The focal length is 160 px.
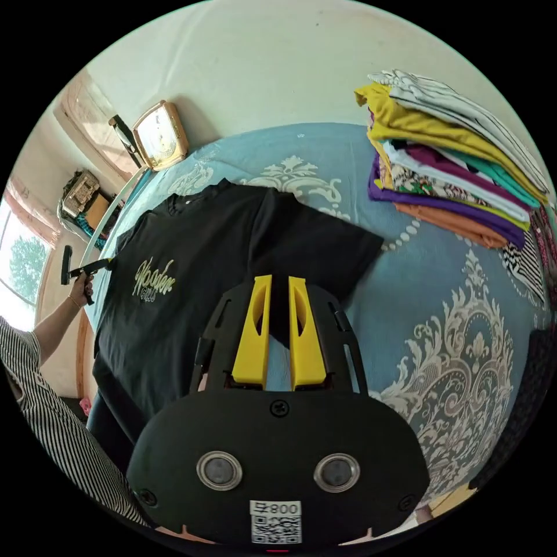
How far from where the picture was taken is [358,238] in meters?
0.20

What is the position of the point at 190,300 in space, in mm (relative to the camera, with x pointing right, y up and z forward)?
(-138, -28, 234)

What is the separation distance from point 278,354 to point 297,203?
0.741 feet

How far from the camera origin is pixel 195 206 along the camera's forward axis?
325 millimetres

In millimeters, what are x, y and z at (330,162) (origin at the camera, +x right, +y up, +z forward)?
(111, 251, 273)

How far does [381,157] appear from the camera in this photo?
18.1cm

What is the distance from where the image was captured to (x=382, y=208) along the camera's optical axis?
209mm

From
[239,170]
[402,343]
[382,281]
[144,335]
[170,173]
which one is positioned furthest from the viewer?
[170,173]

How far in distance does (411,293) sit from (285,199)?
0.23m

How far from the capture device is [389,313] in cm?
15.7

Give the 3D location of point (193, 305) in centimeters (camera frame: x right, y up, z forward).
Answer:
(-12.9, -3.5, 23.0)

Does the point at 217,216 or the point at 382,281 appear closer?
the point at 382,281

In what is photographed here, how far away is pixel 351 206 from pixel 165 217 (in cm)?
44.9

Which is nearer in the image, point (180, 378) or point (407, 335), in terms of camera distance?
point (407, 335)

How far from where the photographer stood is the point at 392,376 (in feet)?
0.43

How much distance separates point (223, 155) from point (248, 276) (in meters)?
0.47

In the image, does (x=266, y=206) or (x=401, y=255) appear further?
(x=266, y=206)

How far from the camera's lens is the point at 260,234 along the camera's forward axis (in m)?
0.23

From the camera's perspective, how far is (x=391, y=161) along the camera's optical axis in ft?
0.45

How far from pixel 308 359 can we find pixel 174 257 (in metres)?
0.32

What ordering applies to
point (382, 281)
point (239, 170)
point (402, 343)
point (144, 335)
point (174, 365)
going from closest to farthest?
point (402, 343), point (382, 281), point (174, 365), point (144, 335), point (239, 170)

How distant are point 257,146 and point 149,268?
0.44 metres

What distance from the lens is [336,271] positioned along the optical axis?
0.19m
